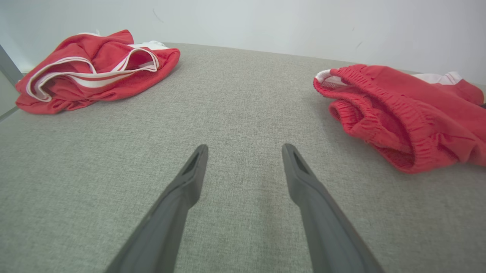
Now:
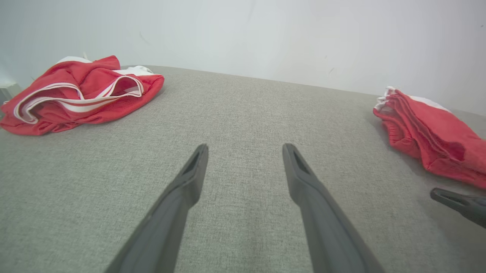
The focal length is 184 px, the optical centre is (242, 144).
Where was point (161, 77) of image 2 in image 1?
[177, 51]
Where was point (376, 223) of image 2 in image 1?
[427, 213]
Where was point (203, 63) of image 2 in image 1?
[219, 40]
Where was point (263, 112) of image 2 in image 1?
[289, 87]
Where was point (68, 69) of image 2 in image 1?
[80, 43]
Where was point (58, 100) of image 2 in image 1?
[70, 74]
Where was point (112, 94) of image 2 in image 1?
[126, 68]
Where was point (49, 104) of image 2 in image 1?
[61, 80]
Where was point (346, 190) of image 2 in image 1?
[391, 174]
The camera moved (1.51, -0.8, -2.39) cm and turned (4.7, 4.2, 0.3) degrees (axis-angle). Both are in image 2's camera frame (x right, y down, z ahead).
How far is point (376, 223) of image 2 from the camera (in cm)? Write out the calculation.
Match in image 1: (427, 213)
Lens distortion: too large to triangulate
Depth by eye: about 18.1 cm
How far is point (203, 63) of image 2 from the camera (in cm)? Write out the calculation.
Match in image 1: (219, 40)
Lens distortion: small
Corrected for the turn = (219, 40) rotated by (-4.7, -4.2, -0.3) degrees = (206, 58)
Parallax in y = 58 - 63 = -5 px, too small to triangulate
Depth by eye: about 60.9 cm
